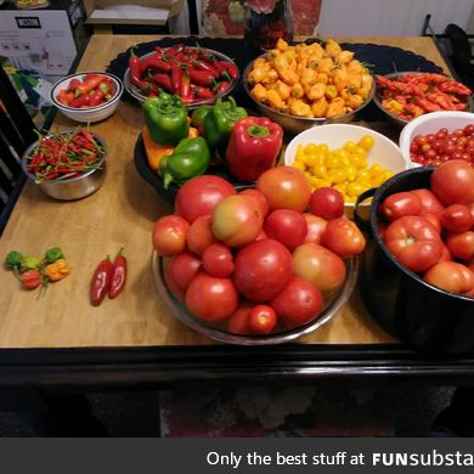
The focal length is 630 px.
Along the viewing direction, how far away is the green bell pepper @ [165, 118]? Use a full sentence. The z-distance from the camera to the green bell pepper @ [165, 118] is 42.8 in.
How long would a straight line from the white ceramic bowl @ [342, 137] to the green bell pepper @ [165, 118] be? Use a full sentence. The real-world distance between the white ceramic bowl @ [342, 137] and the green bell pepper @ [165, 118] is approximately 14.0 in.
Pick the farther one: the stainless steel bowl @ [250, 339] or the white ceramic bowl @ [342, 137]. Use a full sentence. Of the stainless steel bowl @ [250, 339] and the white ceramic bowl @ [342, 137], the one farther from the camera is the white ceramic bowl.
